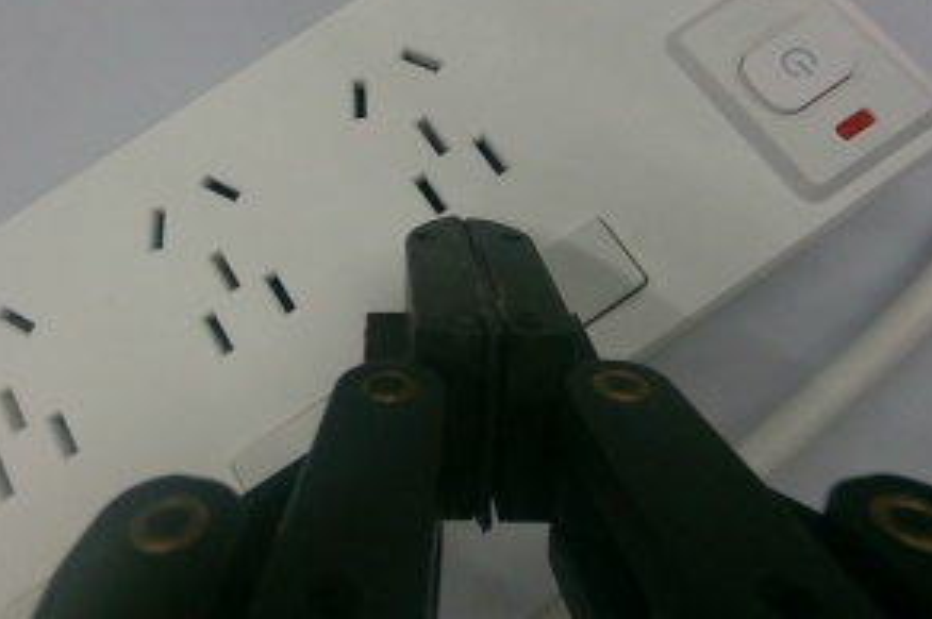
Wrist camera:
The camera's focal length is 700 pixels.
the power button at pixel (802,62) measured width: 1.3 cm
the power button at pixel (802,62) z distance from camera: 12.1 cm
